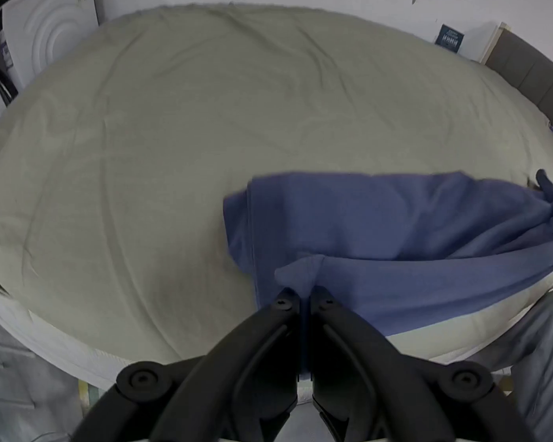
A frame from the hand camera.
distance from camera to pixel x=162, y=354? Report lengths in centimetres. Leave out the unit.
13.4
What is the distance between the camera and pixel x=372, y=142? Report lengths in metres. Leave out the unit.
0.224
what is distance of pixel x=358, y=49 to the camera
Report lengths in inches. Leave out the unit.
14.5
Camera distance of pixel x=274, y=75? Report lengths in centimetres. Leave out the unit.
27.3
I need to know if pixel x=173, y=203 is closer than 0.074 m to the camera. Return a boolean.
false
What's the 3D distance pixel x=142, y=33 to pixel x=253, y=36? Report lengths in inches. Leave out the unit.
12.9
